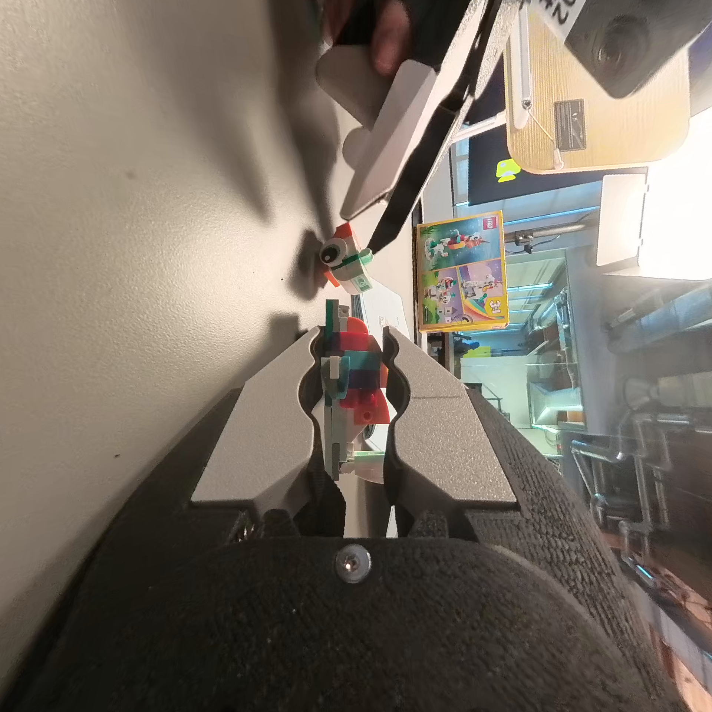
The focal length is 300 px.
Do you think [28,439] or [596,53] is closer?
[28,439]

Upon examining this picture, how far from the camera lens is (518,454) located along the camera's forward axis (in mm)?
73

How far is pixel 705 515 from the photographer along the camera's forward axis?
306.2 centimetres

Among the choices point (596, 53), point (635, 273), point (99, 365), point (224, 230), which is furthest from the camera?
point (635, 273)

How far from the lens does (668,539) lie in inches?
140.19

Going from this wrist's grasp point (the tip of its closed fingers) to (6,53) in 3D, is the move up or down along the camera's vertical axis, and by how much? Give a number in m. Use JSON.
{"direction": "up", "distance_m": 0.040}

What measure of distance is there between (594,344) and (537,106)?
16.874 feet

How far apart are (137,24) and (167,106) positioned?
0.017m

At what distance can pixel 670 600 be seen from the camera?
10.488 feet

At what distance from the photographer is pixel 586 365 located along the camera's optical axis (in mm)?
4404

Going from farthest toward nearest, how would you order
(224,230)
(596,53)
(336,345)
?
(596,53) → (336,345) → (224,230)

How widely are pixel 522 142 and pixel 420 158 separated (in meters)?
0.354

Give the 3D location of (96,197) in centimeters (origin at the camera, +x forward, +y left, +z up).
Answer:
(6.5, 5.6, 3.4)

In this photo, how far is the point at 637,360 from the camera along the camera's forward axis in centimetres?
380.7

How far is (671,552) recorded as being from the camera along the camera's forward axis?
134.67 inches

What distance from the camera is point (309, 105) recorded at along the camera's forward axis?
0.164 meters

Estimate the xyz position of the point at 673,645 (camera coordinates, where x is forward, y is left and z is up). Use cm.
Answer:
(293.3, -311.9, -284.6)

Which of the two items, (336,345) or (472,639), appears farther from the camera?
(336,345)

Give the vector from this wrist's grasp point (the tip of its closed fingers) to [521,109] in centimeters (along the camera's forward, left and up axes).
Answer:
(25.0, -22.4, 31.9)

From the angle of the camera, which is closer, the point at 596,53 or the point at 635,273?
the point at 596,53

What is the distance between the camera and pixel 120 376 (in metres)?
0.067

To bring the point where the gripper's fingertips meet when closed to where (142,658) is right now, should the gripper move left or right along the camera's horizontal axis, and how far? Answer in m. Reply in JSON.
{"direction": "left", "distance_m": 0.029}

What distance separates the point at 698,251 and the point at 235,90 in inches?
24.48

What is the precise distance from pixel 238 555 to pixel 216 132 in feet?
0.395

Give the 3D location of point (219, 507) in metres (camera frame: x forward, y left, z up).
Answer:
(0.063, 0.029, -0.032)

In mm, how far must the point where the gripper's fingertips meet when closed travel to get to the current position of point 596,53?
191

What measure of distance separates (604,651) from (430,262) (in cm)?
53.3
